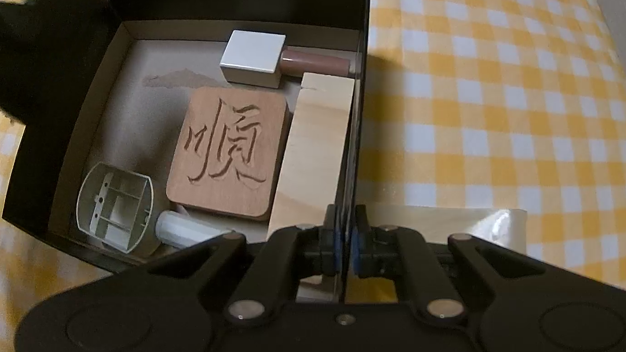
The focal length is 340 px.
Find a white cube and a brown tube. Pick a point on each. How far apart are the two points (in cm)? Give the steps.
White cube: pixel (251, 55), depth: about 21.8 cm
Brown tube: pixel (296, 63), depth: about 22.1 cm
Offset across the image: about 3.2 cm
Depth offset = 22.1 - 21.8 = 0.3 cm
Distance = sqrt(offset across the image^2 + depth offset^2) = sqrt(3.2^2 + 0.3^2) = 3.2 cm
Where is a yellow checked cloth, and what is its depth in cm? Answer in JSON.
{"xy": [499, 100], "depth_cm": 24.0}
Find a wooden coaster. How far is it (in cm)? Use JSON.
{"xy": [226, 162], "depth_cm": 18.7}
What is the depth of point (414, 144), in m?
0.223
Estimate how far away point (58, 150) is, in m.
0.168
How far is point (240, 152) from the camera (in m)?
0.191
